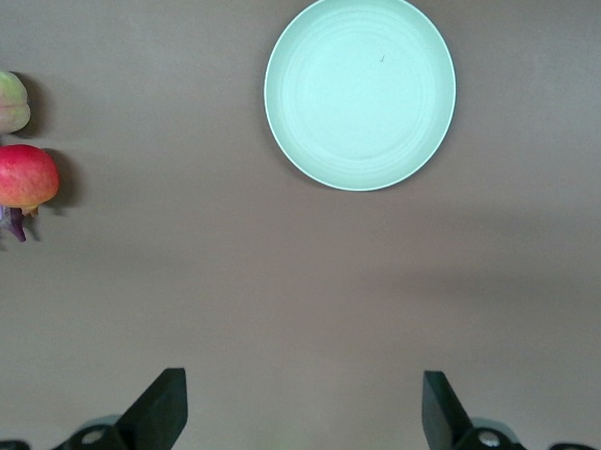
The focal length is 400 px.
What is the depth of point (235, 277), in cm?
56.9
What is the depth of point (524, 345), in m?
0.586
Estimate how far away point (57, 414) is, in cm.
64.4
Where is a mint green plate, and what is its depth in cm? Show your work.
Location: (358, 92)
Opposite edges: (265, 90), (455, 90)
Size in pixels = 455 − 265 = 190 px
True size ≈ 22.6 cm
Depth = focal length × true size ÷ size in pixels = 400 × 22.6 ÷ 190 = 47.6 cm
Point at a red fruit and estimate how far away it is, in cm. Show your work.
Location: (28, 172)
Opposite edges: (29, 145), (29, 214)
Size in pixels = 214 − 145 = 69 px
True size ≈ 8.5 cm
Depth = focal length × true size ÷ size in pixels = 400 × 8.5 ÷ 69 = 49.3 cm
